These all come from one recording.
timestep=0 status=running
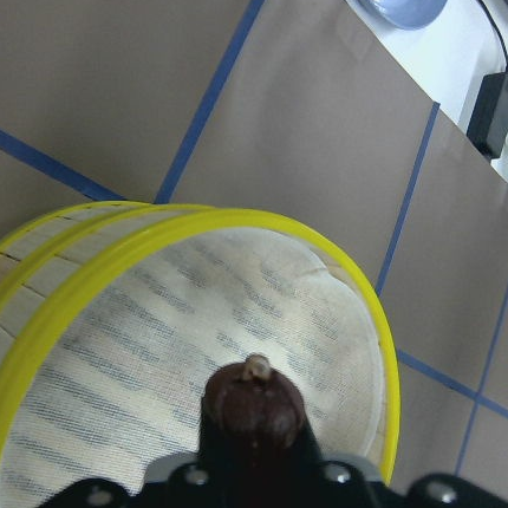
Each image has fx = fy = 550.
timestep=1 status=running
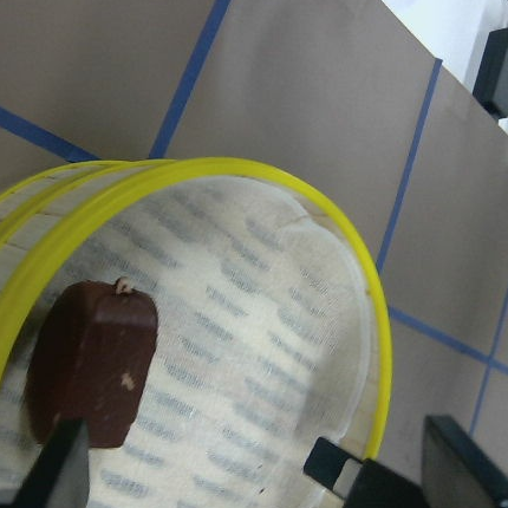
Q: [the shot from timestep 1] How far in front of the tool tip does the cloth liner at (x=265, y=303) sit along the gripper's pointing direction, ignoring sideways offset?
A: 13.1 centimetres
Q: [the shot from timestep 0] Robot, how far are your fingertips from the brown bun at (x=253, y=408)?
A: 2.8 centimetres
